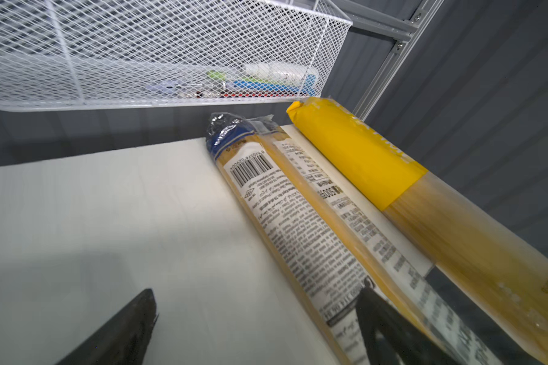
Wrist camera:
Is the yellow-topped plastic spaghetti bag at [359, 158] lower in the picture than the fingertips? No
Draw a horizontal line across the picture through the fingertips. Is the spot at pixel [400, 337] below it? Yes
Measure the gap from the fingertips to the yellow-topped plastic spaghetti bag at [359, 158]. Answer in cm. Around 17.0 centimetres
